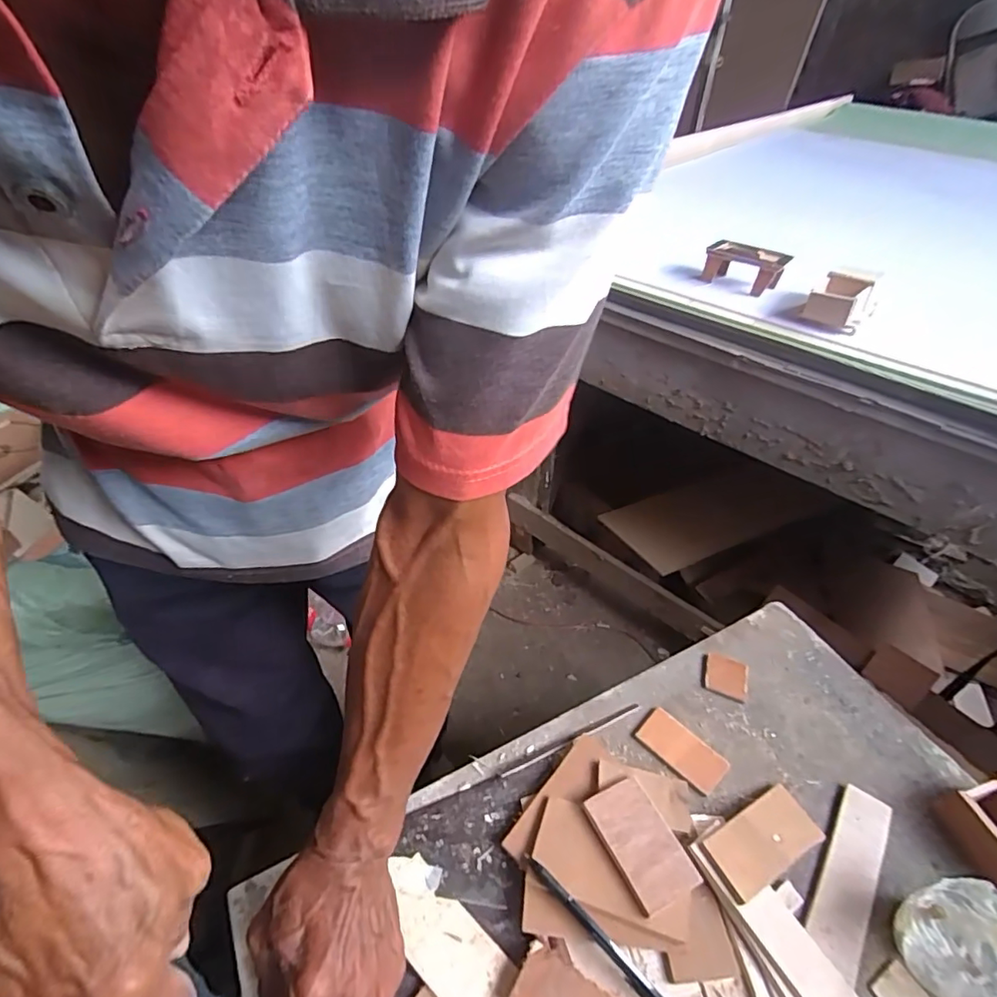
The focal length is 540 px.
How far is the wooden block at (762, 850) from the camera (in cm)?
41.7
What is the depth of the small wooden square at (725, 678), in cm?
53.2
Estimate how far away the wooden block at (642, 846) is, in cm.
40.3
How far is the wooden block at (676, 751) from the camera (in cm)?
47.8
